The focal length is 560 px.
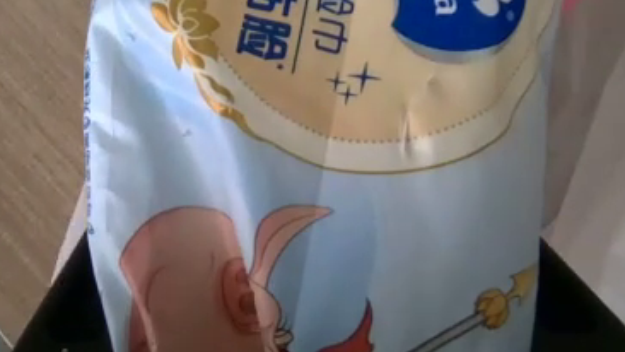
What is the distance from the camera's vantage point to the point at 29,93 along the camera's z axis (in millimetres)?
259

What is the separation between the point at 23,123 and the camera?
253 mm

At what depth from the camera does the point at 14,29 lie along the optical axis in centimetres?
26.8

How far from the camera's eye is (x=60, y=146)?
0.252 metres

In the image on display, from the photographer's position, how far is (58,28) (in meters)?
0.271

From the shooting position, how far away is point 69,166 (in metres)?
0.250
